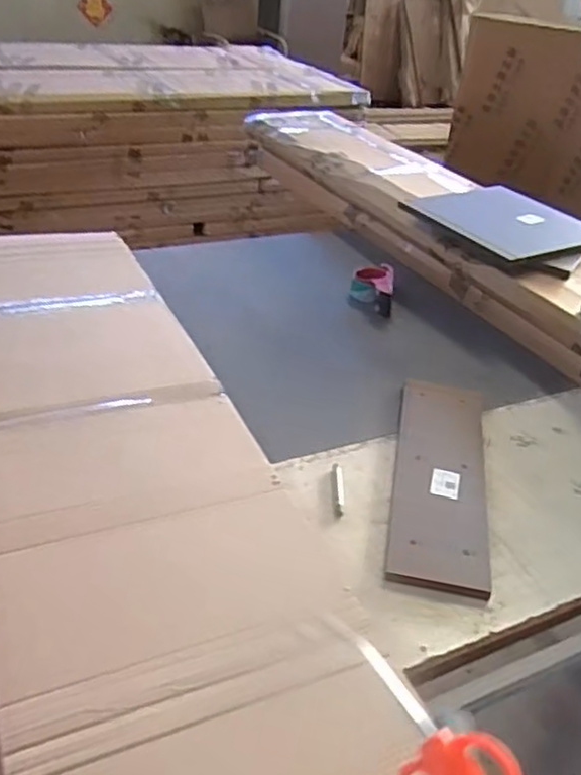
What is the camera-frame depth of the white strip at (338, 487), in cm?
107.0
